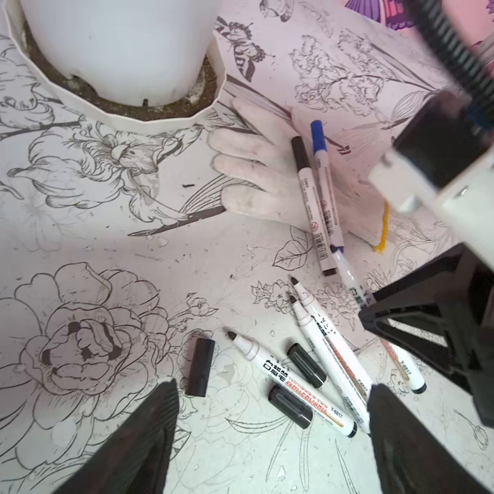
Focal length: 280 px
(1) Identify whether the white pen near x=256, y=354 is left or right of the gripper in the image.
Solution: left
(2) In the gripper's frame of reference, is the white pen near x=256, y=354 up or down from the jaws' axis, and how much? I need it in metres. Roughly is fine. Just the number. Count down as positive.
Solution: 0.07
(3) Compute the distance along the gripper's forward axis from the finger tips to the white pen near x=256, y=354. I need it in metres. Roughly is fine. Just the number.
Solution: 0.09
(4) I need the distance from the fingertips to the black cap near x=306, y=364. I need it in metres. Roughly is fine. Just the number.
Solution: 0.14
